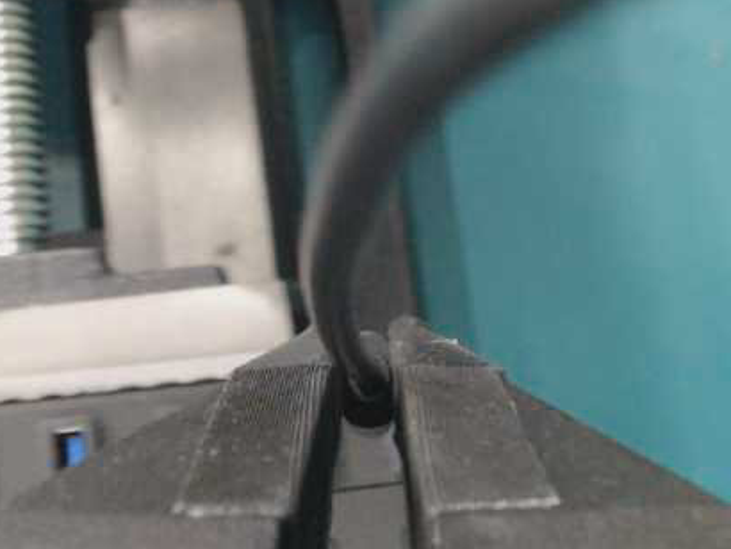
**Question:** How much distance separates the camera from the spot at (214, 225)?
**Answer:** 24.7 cm.

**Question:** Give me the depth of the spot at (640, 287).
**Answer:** 28.4 cm.

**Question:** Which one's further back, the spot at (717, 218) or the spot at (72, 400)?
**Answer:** The spot at (717, 218).

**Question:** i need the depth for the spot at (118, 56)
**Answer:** 25.4 cm.

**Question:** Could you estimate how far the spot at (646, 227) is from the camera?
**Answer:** 28.8 cm.

